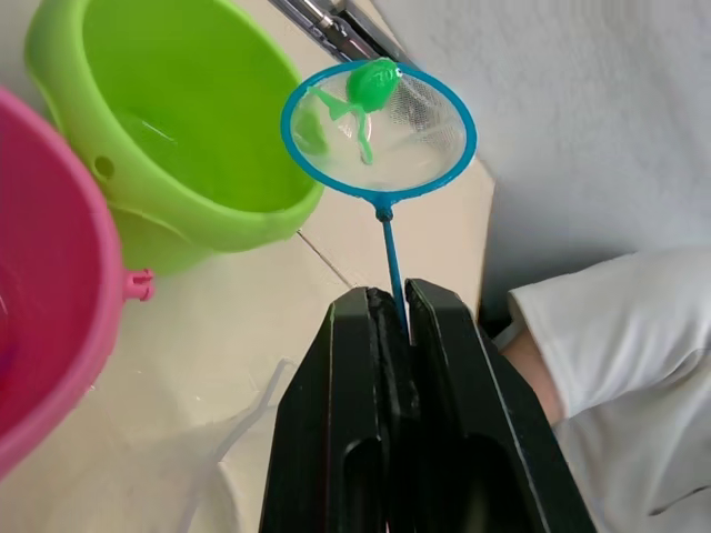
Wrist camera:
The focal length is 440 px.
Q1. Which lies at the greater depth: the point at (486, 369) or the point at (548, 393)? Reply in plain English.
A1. I'd go with the point at (548, 393).

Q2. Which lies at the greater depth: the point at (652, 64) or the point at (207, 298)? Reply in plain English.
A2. I'd go with the point at (652, 64).

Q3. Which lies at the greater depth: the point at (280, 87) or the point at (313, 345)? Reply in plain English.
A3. I'd go with the point at (280, 87).

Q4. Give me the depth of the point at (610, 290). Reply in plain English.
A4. 46.0 centimeters, roughly.

